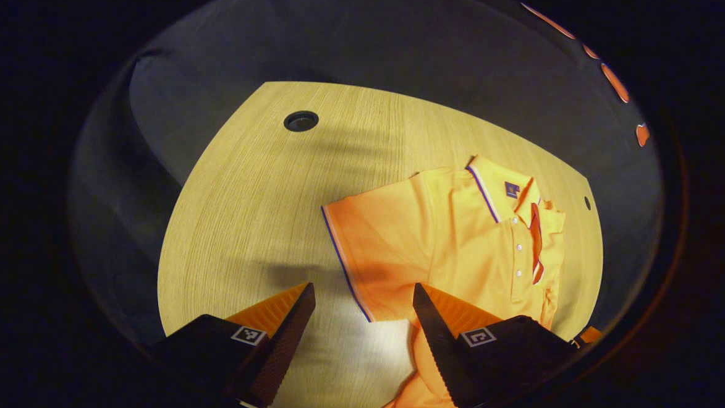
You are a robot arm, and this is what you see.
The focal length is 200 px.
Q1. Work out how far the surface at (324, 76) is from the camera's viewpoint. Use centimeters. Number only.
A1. 31.2

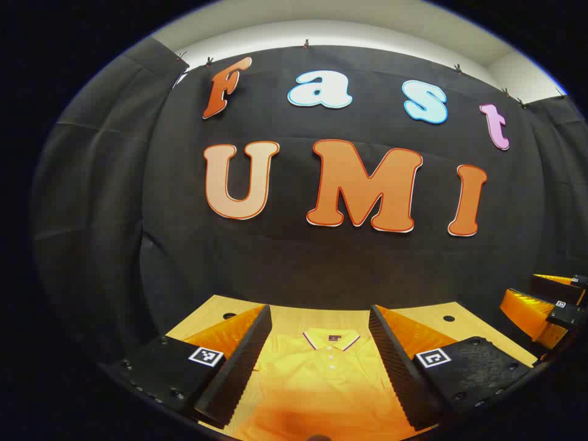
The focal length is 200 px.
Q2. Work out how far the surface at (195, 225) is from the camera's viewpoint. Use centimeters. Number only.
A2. 73.1

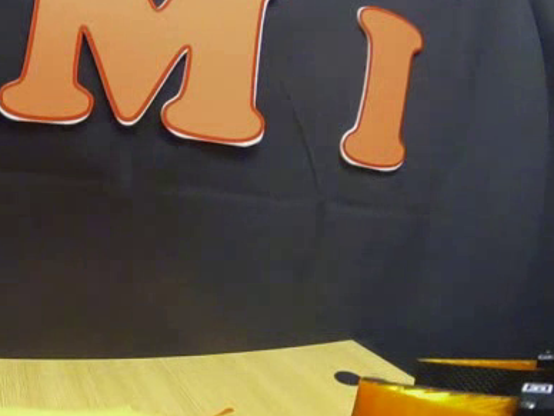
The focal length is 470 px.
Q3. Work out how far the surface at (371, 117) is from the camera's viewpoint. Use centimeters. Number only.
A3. 79.5

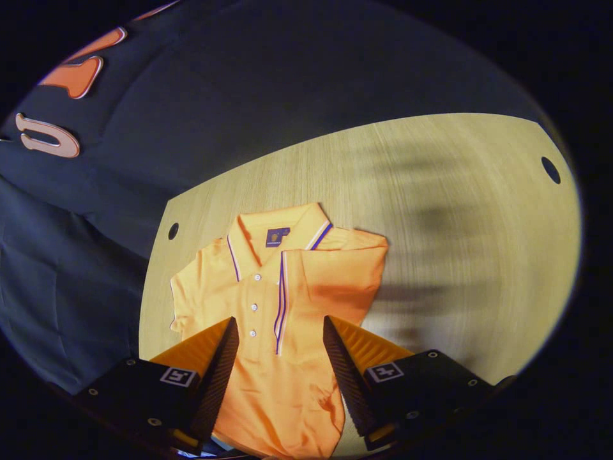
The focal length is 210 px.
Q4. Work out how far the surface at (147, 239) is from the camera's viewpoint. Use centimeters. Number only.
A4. 59.2

